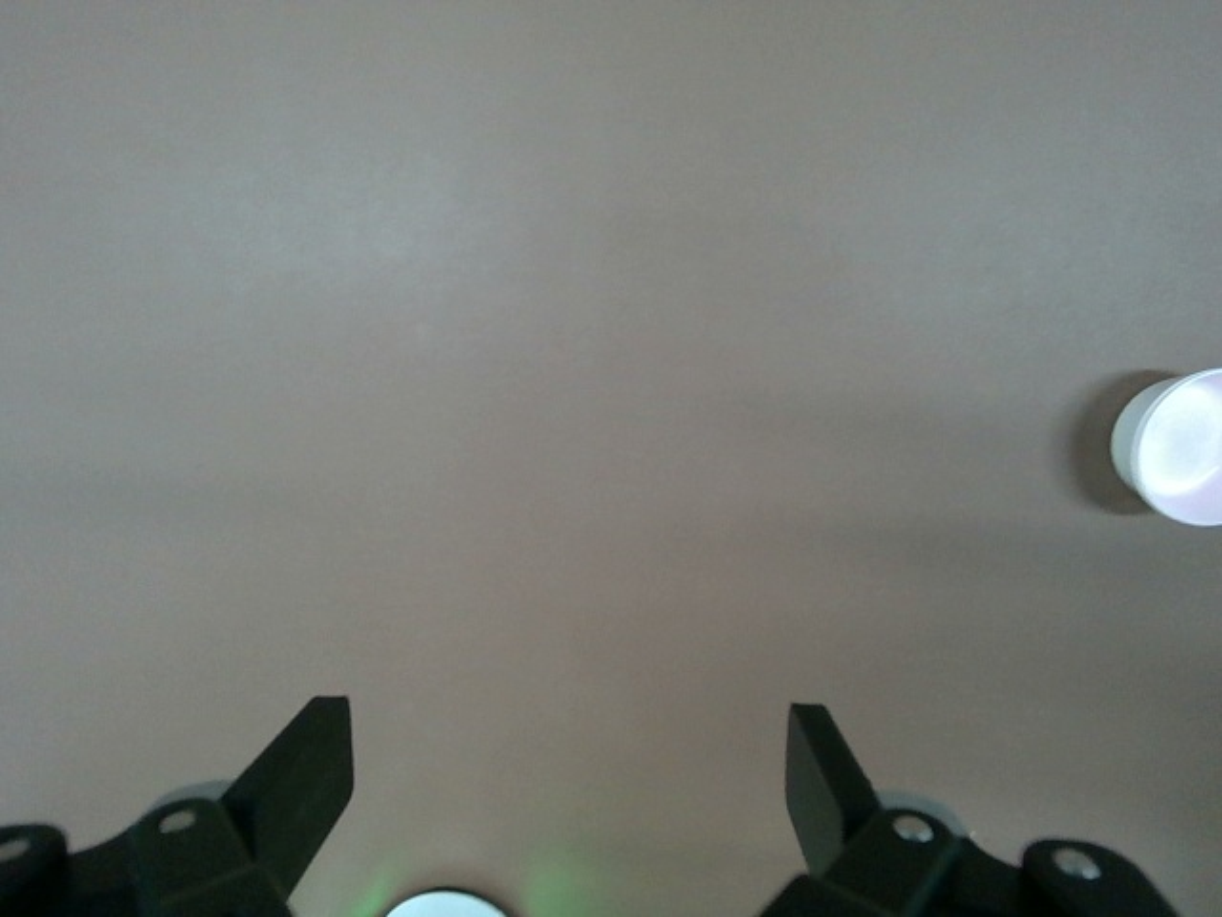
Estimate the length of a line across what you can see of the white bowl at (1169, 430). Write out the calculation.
Actual size ≈ 10.4 cm
Opposite edges: (1166, 381), (1166, 514)
Size in pixels = 514 - 381 = 133 px
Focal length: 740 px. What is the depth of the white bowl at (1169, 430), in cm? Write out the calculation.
Distance = focal length * actual size / size in pixels = 740 * 10.4 / 133 = 57.9 cm
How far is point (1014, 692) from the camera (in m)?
0.65
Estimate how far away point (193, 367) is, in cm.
60.3
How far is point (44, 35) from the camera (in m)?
0.55
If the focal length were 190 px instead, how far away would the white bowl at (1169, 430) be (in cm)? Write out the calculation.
Distance = focal length * actual size / size in pixels = 190 * 10.4 / 133 = 14.9 cm
